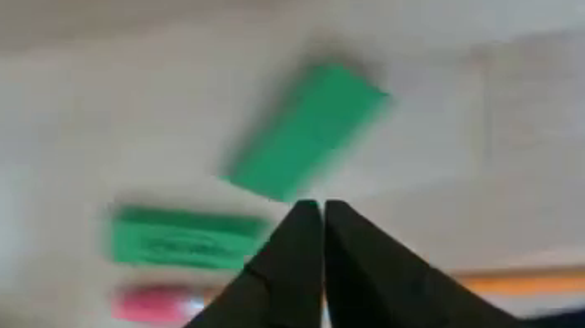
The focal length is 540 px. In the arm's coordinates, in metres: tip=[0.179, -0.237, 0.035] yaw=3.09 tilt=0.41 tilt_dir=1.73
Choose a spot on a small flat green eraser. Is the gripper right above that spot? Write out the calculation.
Small flat green eraser: at (184, 237)
Going straight down, the gripper lands at: (298, 99)
Gap right in the image ≈ -0.036 m
Gap up in the image ≈ -0.052 m
Image right, in the arm's axes = (cos(yaw), sin(yaw)) = (cos(3.09), sin(3.09)) = (-0.999, 0.052)
Image up, in the arm's axes = (-sin(yaw), cos(yaw)) = (-0.052, -0.999)
Move = gap right × image right + gap up × image up = -0.036 × (-0.999, 0.052) + (-0.052) × (-0.052, -0.999) = (0.039, 0.050) m
New position = tip + move = (0.179, -0.237) + (0.039, 0.050) = (0.218, -0.187) m
Length of the move = √(0.039² + 0.050²) = 0.063 m
Lined up (within 0.02 m)? 0.063 ≥ 0.02, so no
